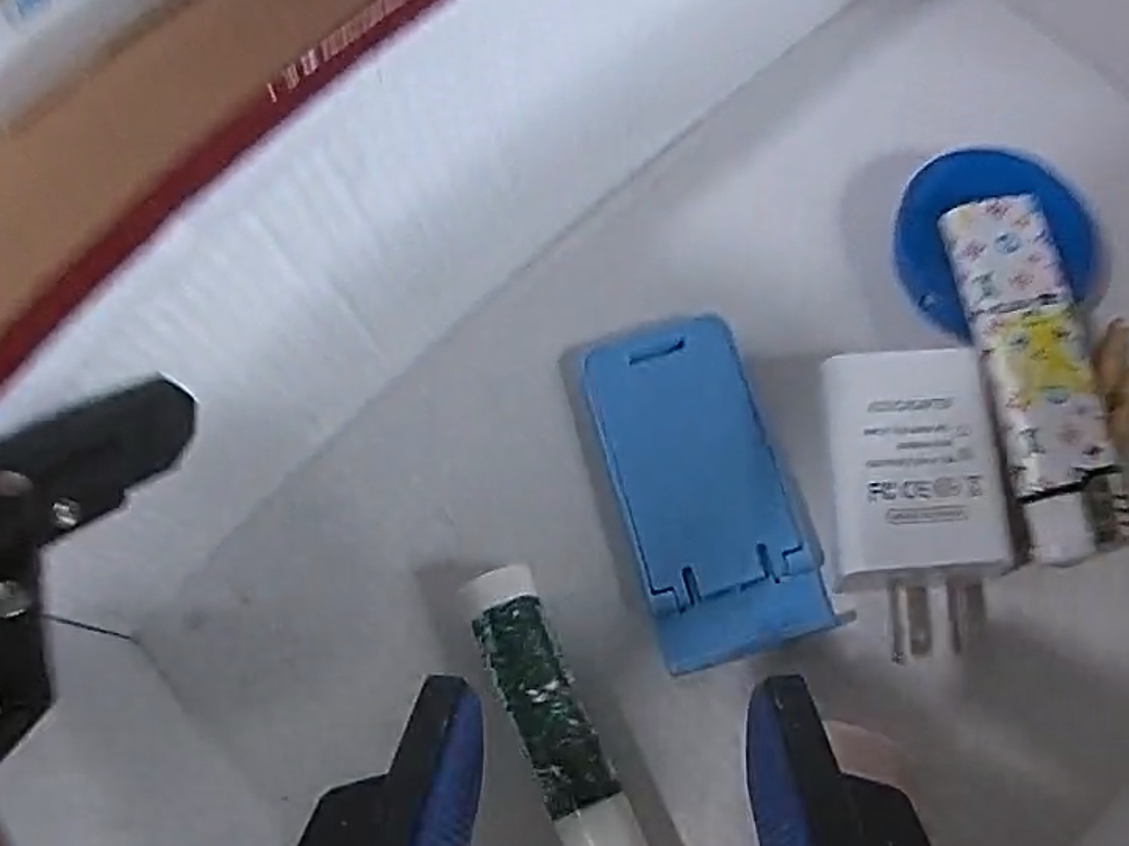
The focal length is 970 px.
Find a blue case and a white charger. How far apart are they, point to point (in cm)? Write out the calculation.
Blue case: pixel (724, 544), depth ≈ 20.5 cm
White charger: pixel (906, 418), depth ≈ 19.1 cm
Difference across the image ≈ 4.5 cm
Depth difference = 20.5 - 19.1 = 1.4 cm
Straight-line distance = √(difference across the image² + depth difference²) = √(4.5² + 1.4²) = 4.7 cm
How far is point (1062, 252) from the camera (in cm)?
20.5
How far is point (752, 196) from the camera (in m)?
0.237
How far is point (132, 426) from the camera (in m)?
0.158
